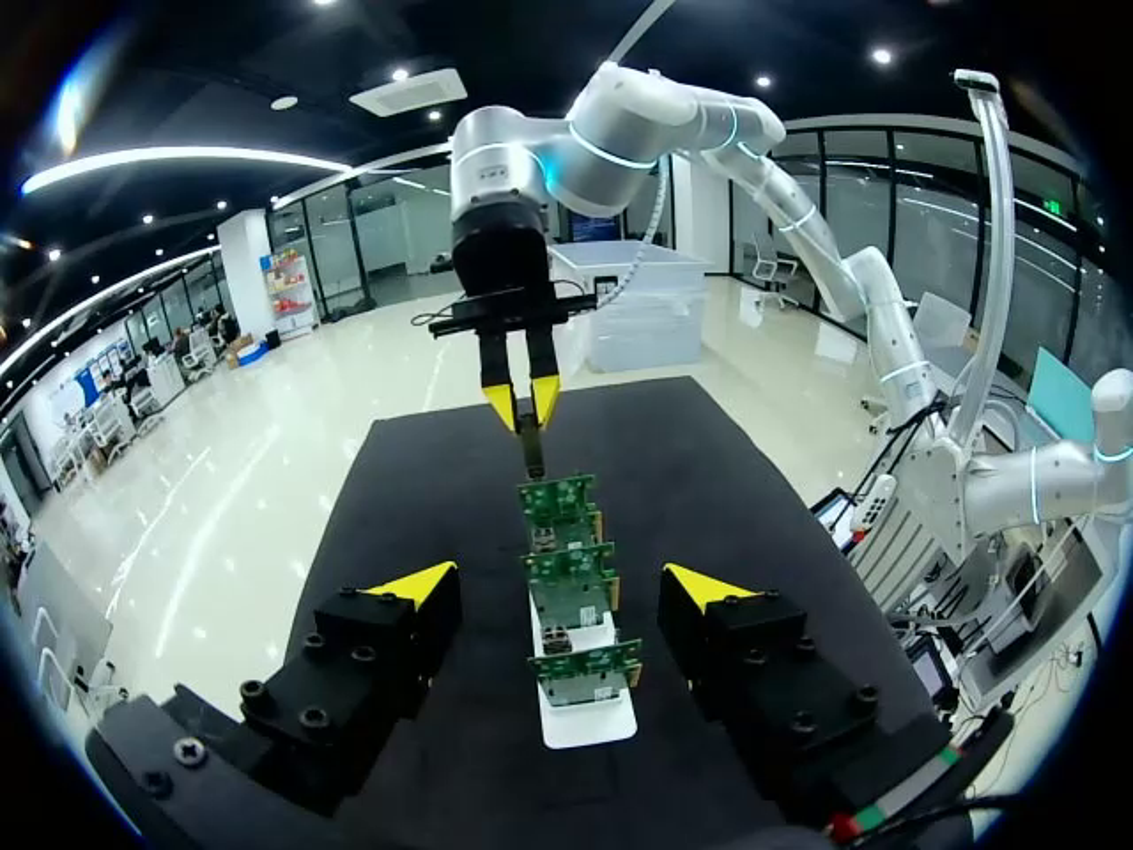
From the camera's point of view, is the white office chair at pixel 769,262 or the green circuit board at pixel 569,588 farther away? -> white office chair
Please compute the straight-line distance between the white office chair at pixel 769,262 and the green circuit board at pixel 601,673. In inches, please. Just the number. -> 209.2
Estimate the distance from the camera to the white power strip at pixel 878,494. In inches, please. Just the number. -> 20.5
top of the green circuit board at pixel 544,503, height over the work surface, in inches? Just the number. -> 5.8
